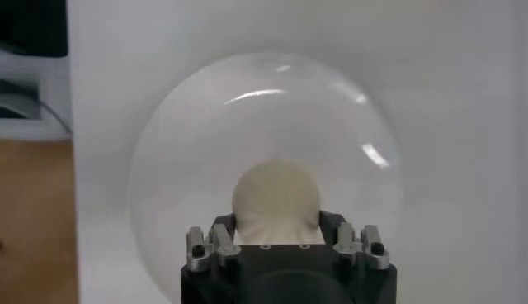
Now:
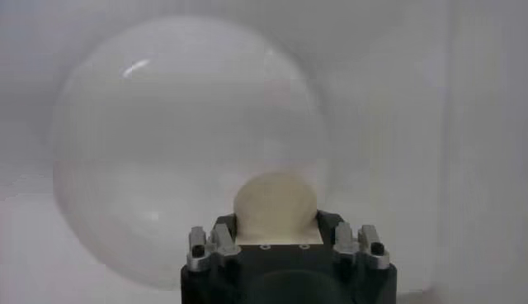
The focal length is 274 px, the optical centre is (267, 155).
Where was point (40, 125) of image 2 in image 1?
[119, 164]
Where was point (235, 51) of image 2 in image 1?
[306, 67]
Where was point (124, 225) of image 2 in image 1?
hidden
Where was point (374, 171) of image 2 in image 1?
[459, 180]
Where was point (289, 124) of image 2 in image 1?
[366, 138]
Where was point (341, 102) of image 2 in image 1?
[417, 108]
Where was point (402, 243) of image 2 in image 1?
[496, 258]
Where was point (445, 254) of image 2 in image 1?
out of view
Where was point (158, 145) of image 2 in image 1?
[234, 174]
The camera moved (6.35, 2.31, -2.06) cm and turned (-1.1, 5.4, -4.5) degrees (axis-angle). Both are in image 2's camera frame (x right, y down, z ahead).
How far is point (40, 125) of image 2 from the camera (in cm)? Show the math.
Match in image 1: (119, 164)
Lens distortion: small
Without the rotation = (119, 164) rotated by (1.1, -5.4, 4.5) degrees = (84, 146)
Shift in x = 84 - 40 = 44 px
Pixels from centre = 84 - 267 = -183 px
Depth = (focal length · move right - pixels from centre · move ahead) / shift = (274 · 6.35 - (-183) · (-2.06)) / 44 = (1739.9 - 376.98) / 44 = 1362.92 / 44 = 31.0 cm
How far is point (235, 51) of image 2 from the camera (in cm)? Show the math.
Match in image 1: (306, 67)
Lens distortion: small
Without the rotation = (306, 67) rotated by (1.1, -5.4, 4.5) degrees = (287, 64)
Shift in x = 287 - 235 = 52 px
Pixels from centre = 287 - 267 = 20 px
Depth = (focal length · move right - pixels from centre · move ahead) / shift = (274 · 6.35 - 20 · (-2.06)) / 52 = (1739.9 - (-41.2)) / 52 = 1781.1 / 52 = 34.3 cm
